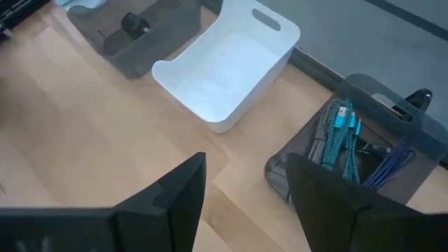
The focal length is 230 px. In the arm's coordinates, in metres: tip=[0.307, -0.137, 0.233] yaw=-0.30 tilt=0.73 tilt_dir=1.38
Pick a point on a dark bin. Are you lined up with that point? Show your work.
Dark bin: pixel (364, 150)
Where the gripper would land if lowered straight down: (245, 197)
Gap right in the image ~ 0.172 m
Gap up in the image ~ 0.061 m
Image right, in the arm's axes = (cos(yaw), sin(yaw)) = (cos(-0.30), sin(-0.30)) = (0.955, -0.296)
Image up, in the arm's axes = (-sin(yaw), cos(yaw)) = (0.296, 0.955)
Move = gap right * image right + gap up * image up = 0.172 * (0.955, -0.296) + 0.061 * (0.296, 0.955) = (0.182, 0.007) m
Target = tip + move = (0.307, -0.137) + (0.182, 0.007) = (0.489, -0.130) m
Length of the move = sqrt(0.182**2 + 0.007**2) = 0.182 m
Lined up (within 0.02 m)? 0.182 >= 0.02, so no
